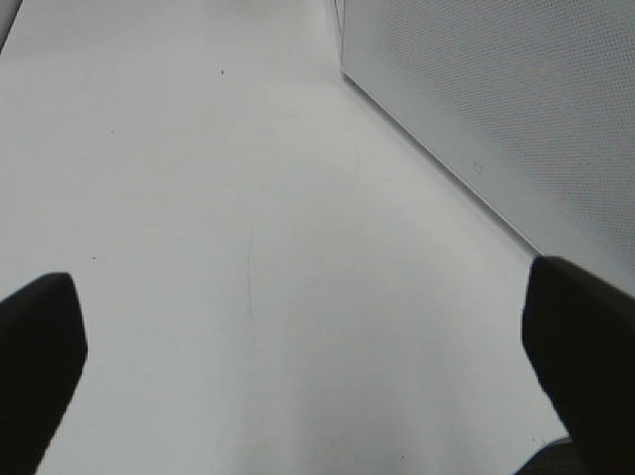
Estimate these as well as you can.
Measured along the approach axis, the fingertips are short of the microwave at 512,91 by 0.258 m.
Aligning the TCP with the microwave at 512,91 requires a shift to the right.
